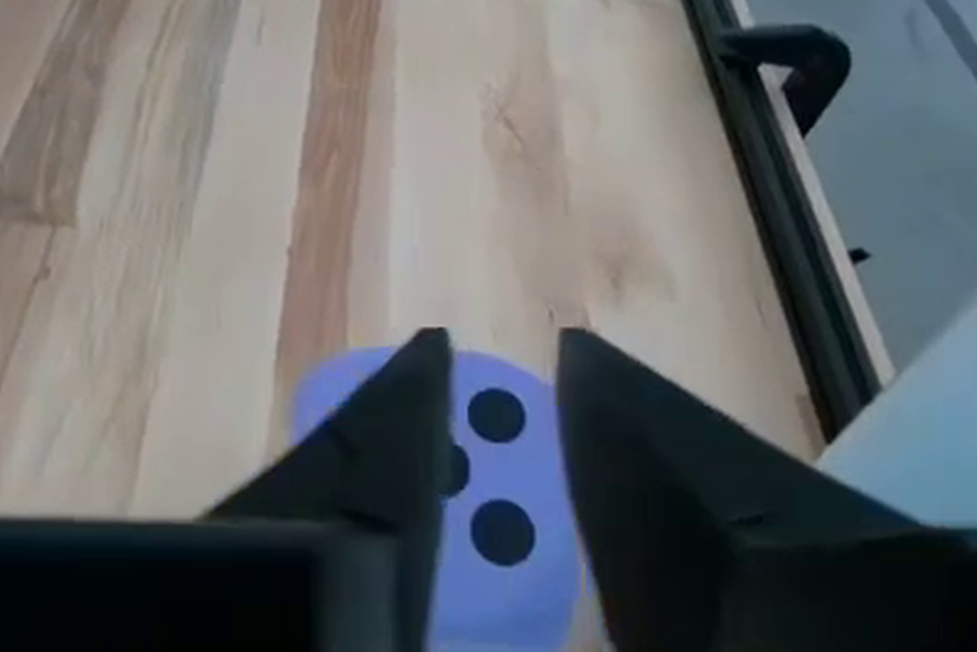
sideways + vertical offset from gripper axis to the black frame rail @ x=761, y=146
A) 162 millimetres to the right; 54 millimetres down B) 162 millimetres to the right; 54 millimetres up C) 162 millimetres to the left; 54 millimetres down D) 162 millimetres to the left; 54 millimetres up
A
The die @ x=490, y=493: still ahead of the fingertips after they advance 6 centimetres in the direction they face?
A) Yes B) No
A
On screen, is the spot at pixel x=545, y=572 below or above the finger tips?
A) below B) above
A
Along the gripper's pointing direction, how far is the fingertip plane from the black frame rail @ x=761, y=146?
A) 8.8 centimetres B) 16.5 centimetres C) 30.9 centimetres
C
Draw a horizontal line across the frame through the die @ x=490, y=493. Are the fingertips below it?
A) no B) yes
A
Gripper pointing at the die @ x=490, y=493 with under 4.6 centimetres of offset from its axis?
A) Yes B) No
B
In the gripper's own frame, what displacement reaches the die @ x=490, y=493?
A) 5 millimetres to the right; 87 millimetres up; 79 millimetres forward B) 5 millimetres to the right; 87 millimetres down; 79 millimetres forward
B
